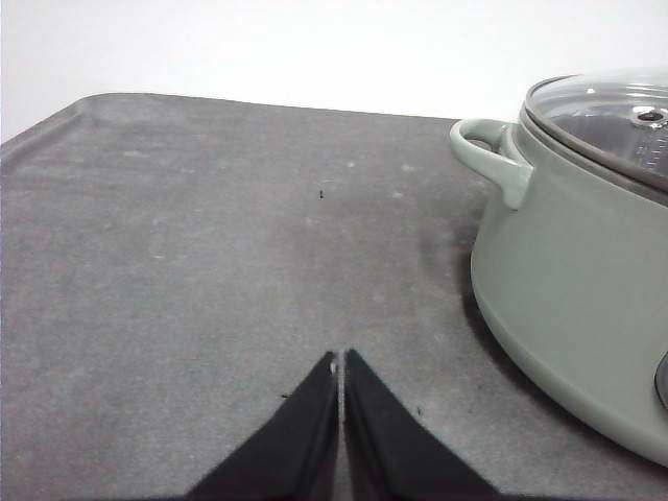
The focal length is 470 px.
How much larger is the depth of the spot at pixel (603, 270) than that of the spot at pixel (371, 454)?
around 0.129 m

Which one is farther, camera-wise: the spot at pixel (395, 351) or the spot at pixel (477, 161)?
the spot at pixel (395, 351)

How do the spot at pixel (580, 448) and the spot at pixel (122, 114) compare, which is closer to the camera?
the spot at pixel (580, 448)

So how far is the spot at pixel (603, 270) from the spot at pixel (454, 19)?
around 0.553 m

